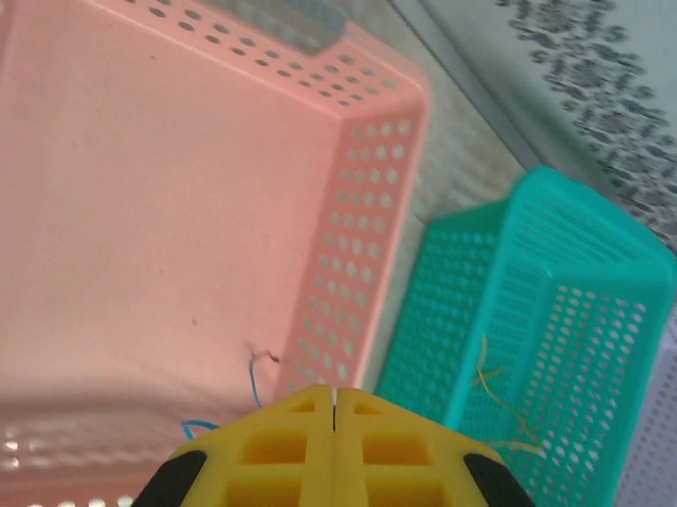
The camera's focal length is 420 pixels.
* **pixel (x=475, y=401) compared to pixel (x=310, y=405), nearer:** Pixel (x=310, y=405)
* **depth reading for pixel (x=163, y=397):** 26.3cm
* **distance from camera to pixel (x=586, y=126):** 38.0cm
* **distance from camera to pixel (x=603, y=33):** 29.4cm
